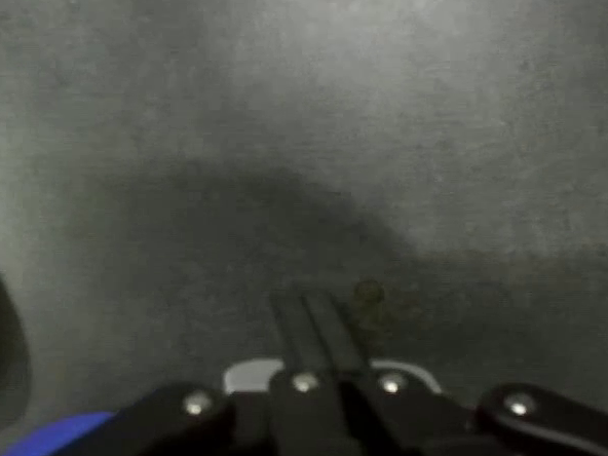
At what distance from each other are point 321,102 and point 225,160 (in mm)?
24

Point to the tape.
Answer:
[43,445]

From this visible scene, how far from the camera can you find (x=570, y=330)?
0.173 m

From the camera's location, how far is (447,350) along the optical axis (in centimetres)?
17.4

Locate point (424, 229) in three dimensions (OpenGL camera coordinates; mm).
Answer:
(26, -1, -171)

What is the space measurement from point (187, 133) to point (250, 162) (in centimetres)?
1.6

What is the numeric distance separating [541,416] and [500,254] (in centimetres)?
5.5

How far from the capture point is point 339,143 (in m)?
0.170

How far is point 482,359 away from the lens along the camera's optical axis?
17.4 centimetres

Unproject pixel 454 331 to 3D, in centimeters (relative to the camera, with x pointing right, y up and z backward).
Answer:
(3.2, -2.3, -17.4)

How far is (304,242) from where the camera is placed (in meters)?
0.172

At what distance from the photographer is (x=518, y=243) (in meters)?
0.171

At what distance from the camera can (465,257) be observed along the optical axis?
172mm

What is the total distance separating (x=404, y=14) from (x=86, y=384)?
11.0 cm

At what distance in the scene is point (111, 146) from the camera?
0.170 m
